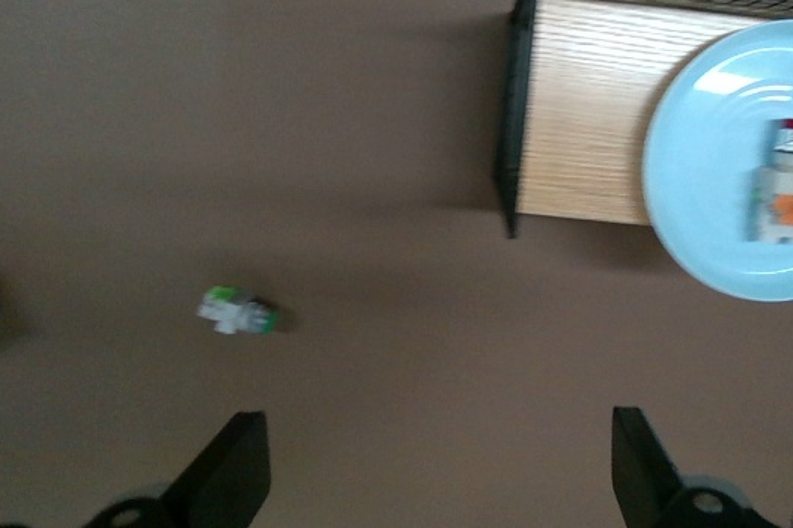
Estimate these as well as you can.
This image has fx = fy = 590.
The TCP must translate sideways to align with the rack at (583,106), by 8 centimetres to the right.
The TCP must translate sideways to align with the plate at (701,160), by 16 centimetres to the right.
Moving straight along its axis, the tool tip reaches the level of the plate at (701,160) after 23 centimetres.
Moving straight along its axis, the tool tip reaches the level of the rack at (583,106) after 24 centimetres.
